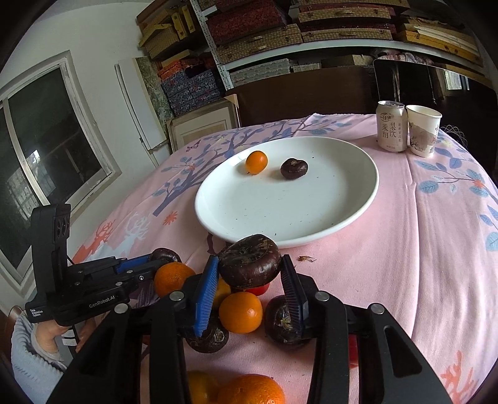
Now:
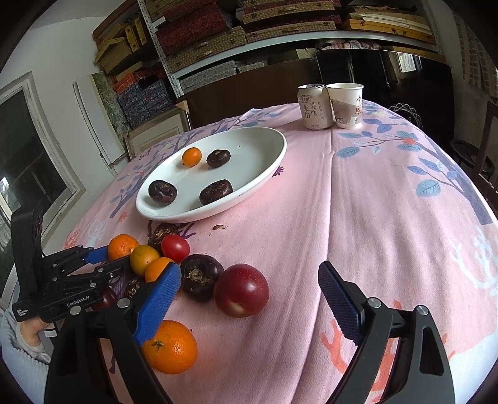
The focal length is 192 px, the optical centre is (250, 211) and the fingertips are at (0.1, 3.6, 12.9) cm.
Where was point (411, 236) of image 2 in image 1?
[479, 292]
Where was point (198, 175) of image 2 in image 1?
[267, 185]
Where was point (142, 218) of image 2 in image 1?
[200, 228]
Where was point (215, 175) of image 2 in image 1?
[290, 189]
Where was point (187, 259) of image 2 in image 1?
[279, 301]
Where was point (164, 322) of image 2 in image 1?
[255, 379]
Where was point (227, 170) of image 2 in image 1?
[304, 186]
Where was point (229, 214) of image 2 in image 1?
[317, 244]
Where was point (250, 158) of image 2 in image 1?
[330, 175]
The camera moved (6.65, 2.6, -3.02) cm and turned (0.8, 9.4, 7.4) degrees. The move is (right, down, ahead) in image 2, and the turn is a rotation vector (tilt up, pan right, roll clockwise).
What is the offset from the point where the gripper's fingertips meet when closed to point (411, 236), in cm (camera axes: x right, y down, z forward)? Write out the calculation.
In image 1: (479, 292)
Lens distortion: too large to triangulate
Estimated depth ~ 12.4 cm
Right of the camera ~ 14.3 cm
Down from the camera ~ 2.1 cm
Offset = (right, down, depth) - fingertips = (14.3, 2.1, 12.4) - (0.1, 3.6, 12.9) = (14.2, -1.5, -0.5) cm
Between the fingers? no
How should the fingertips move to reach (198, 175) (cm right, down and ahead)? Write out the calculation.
In image 1: (267, 185)
Lens distortion: too large to triangulate
Estimated depth ~ 32.2 cm
Right of the camera ~ -9.1 cm
Down from the camera ~ -6.4 cm
Offset = (right, down, depth) - fingertips = (-9.1, -6.4, 32.2) - (0.1, 3.6, 12.9) = (-9.2, -10.0, 19.3) cm
Between the fingers? no
